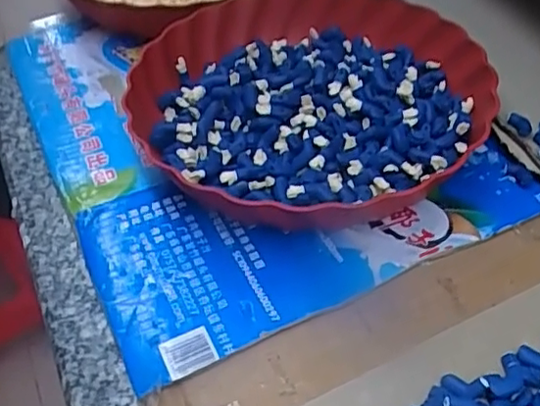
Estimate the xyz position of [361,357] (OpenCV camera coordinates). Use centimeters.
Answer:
(4.8, 8.2, 32.4)

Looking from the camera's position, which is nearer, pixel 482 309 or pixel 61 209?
pixel 482 309

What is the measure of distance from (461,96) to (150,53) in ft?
0.780

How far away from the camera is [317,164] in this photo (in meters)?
0.391

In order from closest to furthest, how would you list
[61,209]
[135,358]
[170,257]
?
[135,358]
[170,257]
[61,209]

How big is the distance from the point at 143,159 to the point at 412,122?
0.185 metres

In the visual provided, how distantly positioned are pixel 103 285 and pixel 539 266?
0.850ft

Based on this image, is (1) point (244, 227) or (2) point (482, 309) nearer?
(2) point (482, 309)

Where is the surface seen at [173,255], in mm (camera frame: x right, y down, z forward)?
(-58, 32, 378)

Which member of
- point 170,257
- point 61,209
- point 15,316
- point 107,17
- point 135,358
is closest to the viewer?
point 135,358

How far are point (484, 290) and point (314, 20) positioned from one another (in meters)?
0.273

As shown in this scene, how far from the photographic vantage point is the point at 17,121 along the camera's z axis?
1.697 feet

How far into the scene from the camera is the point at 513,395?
0.295 metres

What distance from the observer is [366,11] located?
0.528m

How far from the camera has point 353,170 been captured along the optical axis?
392 millimetres

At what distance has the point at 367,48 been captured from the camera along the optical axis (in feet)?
1.653

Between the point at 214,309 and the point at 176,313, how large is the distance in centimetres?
2.1

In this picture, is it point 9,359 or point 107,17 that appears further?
point 9,359

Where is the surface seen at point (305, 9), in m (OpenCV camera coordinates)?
(0.029, -0.157, 0.499)

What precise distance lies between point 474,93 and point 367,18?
148 millimetres

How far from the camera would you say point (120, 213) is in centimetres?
41.5

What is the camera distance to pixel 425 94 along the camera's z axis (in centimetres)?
45.1

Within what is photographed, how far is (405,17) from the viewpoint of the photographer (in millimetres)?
502
